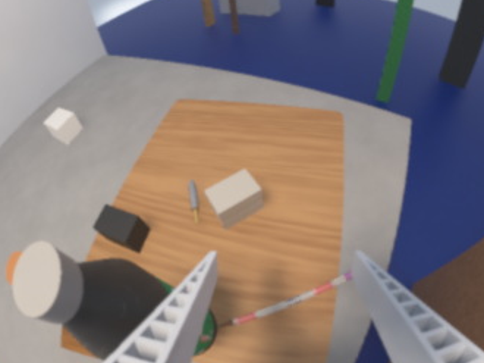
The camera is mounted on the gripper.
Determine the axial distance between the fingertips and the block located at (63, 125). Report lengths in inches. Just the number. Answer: 8.7
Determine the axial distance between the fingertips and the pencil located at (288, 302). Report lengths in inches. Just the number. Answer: 2.4
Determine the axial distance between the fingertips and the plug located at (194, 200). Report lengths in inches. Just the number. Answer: 5.5
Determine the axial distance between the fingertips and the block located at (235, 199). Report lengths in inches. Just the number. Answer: 4.3
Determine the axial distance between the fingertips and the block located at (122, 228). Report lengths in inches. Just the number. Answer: 3.5
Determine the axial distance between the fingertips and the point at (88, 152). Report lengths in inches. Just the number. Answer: 8.6
